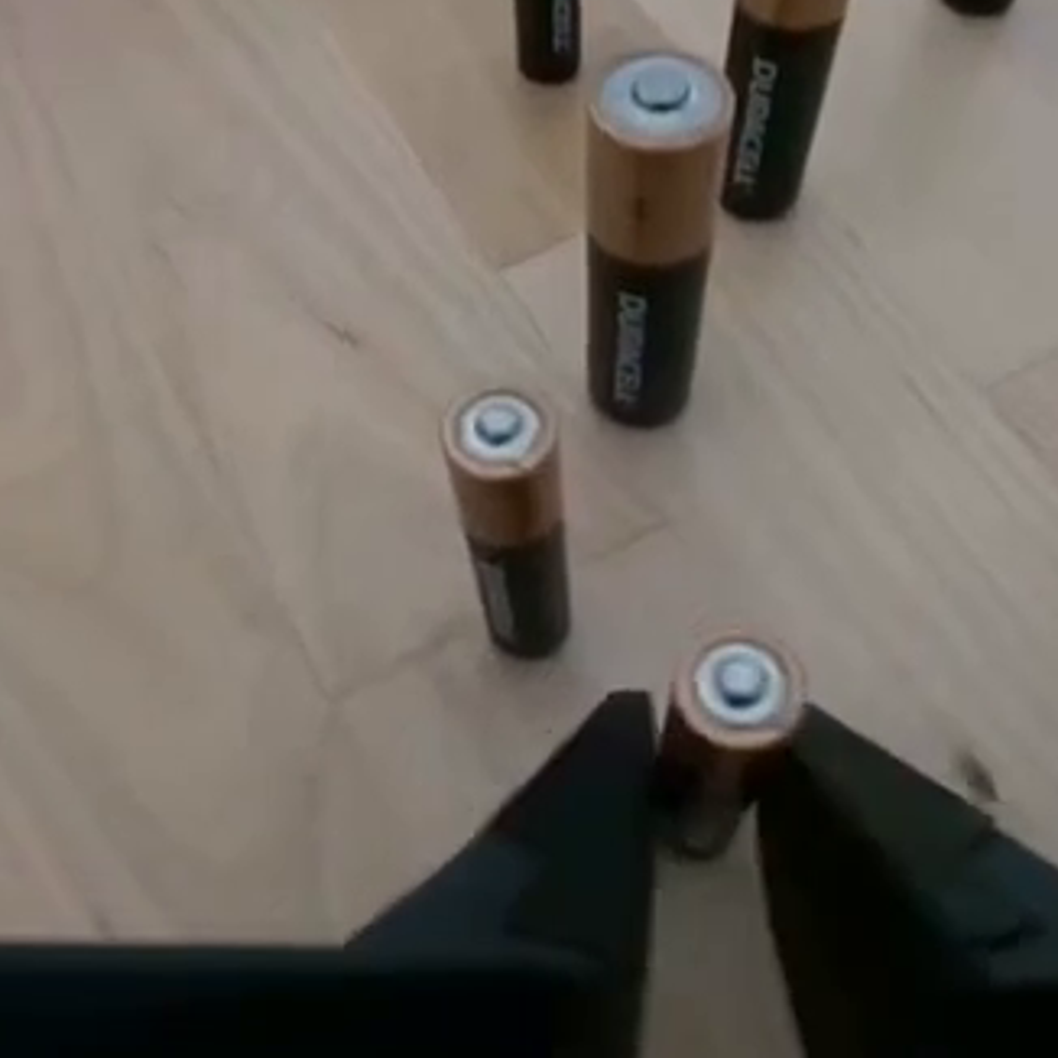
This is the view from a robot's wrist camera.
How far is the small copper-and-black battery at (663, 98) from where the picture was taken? 9.5 cm
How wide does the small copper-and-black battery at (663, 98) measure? 1.2 cm
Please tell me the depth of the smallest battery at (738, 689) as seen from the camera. 8.3 cm
